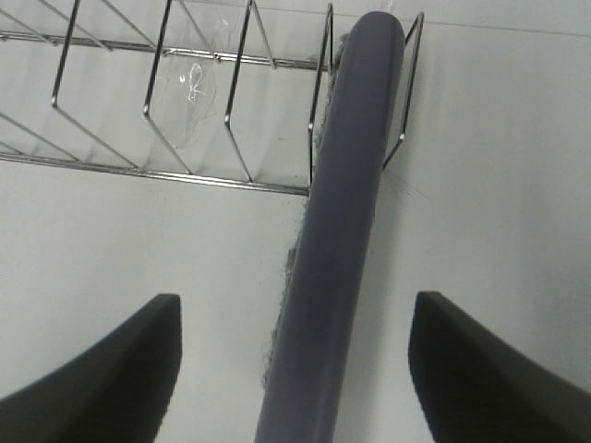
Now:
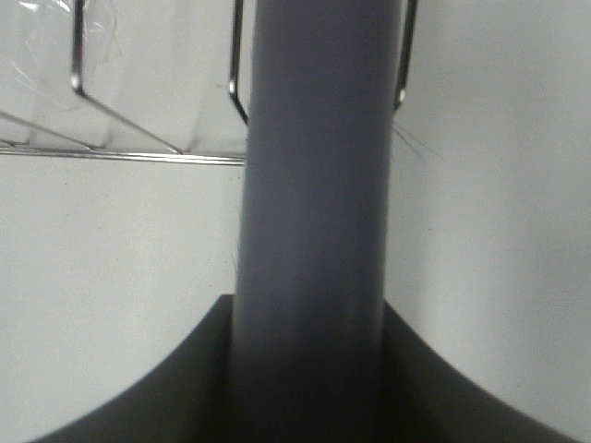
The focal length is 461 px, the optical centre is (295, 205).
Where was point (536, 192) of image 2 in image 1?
[505, 231]
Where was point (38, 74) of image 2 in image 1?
[158, 122]
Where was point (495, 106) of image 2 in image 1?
[475, 167]
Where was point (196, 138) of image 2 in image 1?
[260, 173]
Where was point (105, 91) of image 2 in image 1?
[202, 137]
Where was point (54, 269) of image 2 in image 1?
[148, 259]
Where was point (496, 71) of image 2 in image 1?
[476, 143]
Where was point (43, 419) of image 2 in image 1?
hidden
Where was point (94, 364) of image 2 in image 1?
hidden
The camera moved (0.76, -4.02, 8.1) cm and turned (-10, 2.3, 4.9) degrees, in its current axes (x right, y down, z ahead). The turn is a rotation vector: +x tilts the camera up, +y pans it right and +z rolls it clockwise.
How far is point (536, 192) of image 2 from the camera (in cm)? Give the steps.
Match in image 1: (505, 231)
Lens distortion: small
Corrected for the turn = (505, 231) rotated by (10, -2.3, -4.9) degrees = (483, 133)
Shift in y = 133 - 192 = -59 px
Pixels from centre = 133 - 205 = -72 px
Depth = (focal length * move down - pixels from centre * move ahead) / shift = (461 * (-4.02) - (-72) * 8.1) / (-59) = (-1853.22 - (-583.2)) / (-59) = -1270.02 / (-59) = 21.5 cm
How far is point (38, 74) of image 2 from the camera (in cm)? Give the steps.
Match in image 1: (158, 122)
Lens distortion: small
Corrected for the turn = (158, 122) rotated by (10, -2.3, -4.9) degrees = (120, 48)
Shift in x = 120 - 38 = 82 px
Pixels from centre = 120 - 295 = -175 px
Depth = (focal length * move right - pixels from centre * move ahead) / shift = (461 * 0.76 - (-175) * 8.1) / 82 = (350.36 - (-1417.5)) / 82 = 1767.86 / 82 = 21.6 cm
